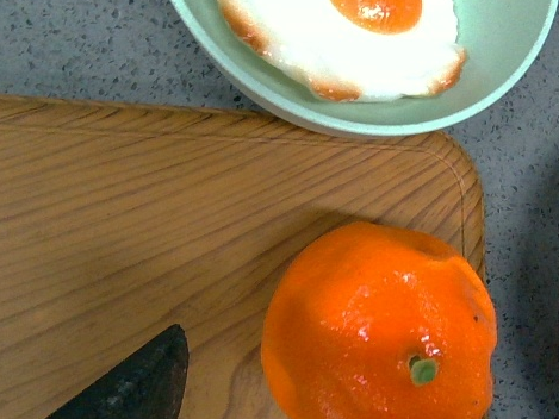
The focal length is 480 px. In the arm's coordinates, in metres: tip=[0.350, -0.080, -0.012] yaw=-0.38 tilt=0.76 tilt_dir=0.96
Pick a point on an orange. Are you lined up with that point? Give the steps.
Orange: pixel (377, 341)
Where the gripper would land if lowered vertically: (359, 346)
Offset right in the picture ≈ 0.005 m
Offset up in the picture ≈ 0.001 m
Picture right, in the arm's axes = (cos(yaw), sin(yaw)) = (cos(-0.38), sin(-0.38)) = (0.929, -0.371)
Picture up, in the arm's axes = (-sin(yaw), cos(yaw)) = (0.371, 0.929)
Move = offset right * picture right + offset up * picture up = 0.005 * (0.929, -0.371) + 0.001 * (0.371, 0.929) = (0.005, -0.001) m
Target = tip + move = (0.350, -0.080) + (0.005, -0.001) = (0.355, -0.081) m
Length of the move = sqrt(0.005^2 + (-0.001)^2) = 0.005 m
Lined up (within 0.02 m)? 0.005 < 0.02, so yes
